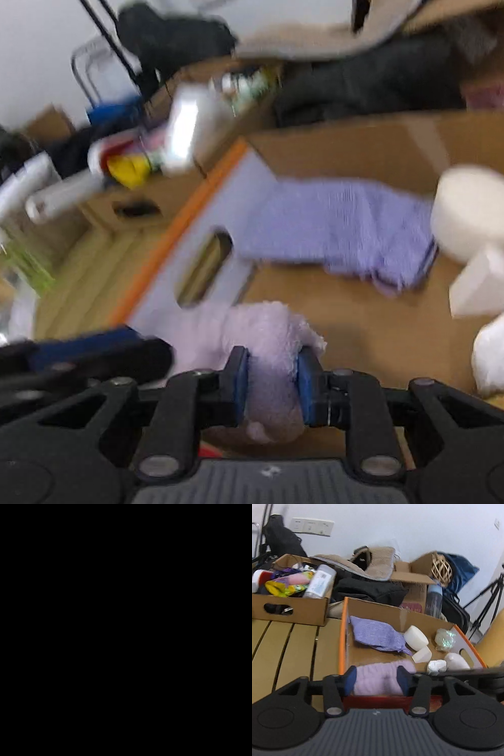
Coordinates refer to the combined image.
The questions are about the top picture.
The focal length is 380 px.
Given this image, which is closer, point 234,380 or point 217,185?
point 234,380

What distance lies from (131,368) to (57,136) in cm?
140.0

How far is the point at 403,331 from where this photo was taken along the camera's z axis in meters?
0.20

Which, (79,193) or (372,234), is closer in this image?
(372,234)

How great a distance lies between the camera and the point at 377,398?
8.2 cm

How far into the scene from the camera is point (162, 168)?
1.106 feet

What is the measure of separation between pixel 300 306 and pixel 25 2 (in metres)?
1.29

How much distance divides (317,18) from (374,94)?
21.89 inches

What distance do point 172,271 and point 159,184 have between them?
130mm

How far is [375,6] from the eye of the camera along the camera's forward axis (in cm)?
34.9

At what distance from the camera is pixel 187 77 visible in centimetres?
56.1

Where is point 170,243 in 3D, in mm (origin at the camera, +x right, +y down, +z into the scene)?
(-53, -6, 242)

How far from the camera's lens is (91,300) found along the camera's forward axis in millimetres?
377

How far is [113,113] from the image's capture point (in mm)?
951

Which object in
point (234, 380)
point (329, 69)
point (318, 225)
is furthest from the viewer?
point (329, 69)

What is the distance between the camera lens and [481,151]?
209mm

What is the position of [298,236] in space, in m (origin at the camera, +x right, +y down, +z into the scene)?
(0.031, -0.010, 0.247)
